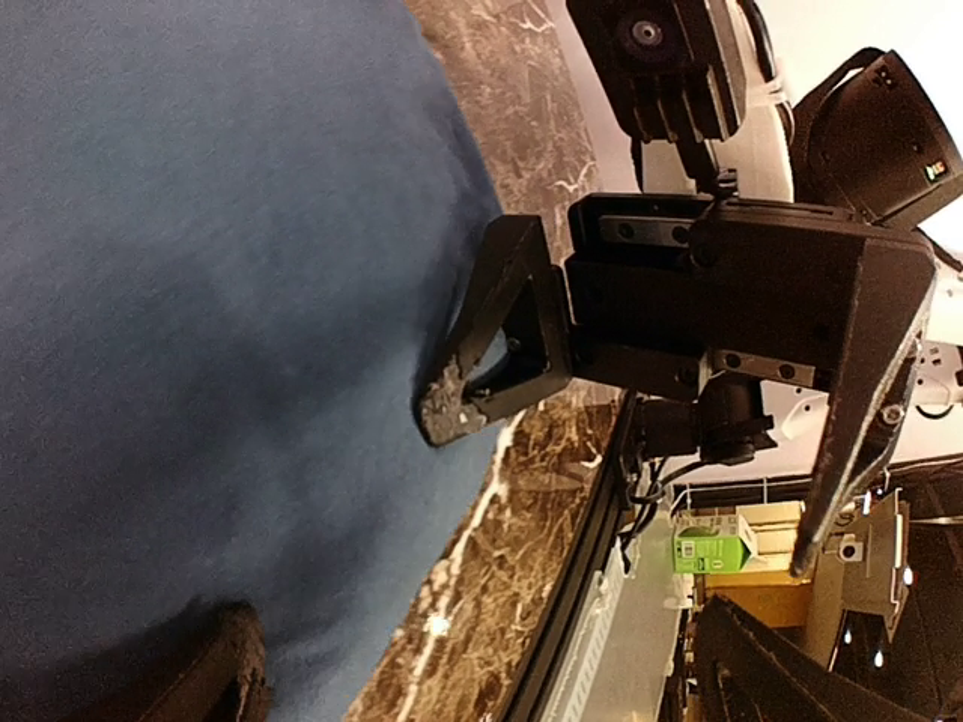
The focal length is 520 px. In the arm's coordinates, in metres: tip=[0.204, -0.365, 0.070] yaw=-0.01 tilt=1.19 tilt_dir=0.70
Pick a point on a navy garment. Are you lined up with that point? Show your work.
Navy garment: pixel (249, 203)
Where the gripper would land, going straight down: (322, 607)
Offset right in the image: about -0.031 m
Offset up in the image: about 0.092 m
Image right, in the arm's axes = (cos(yaw), sin(yaw)) = (cos(-0.01), sin(-0.01)) = (1.000, -0.010)
Image up, in the arm's axes = (-sin(yaw), cos(yaw)) = (0.010, 1.000)
Move = offset right * image right + offset up * image up = -0.031 * (1.000, -0.010) + 0.092 * (0.010, 1.000) = (-0.030, 0.092) m
New position = tip + move = (0.204, -0.365) + (-0.030, 0.092) = (0.174, -0.273) m
Length of the move = sqrt((-0.030)^2 + 0.092^2) = 0.097 m
Lined up (within 0.02 m)? 0.097 >= 0.02, so no
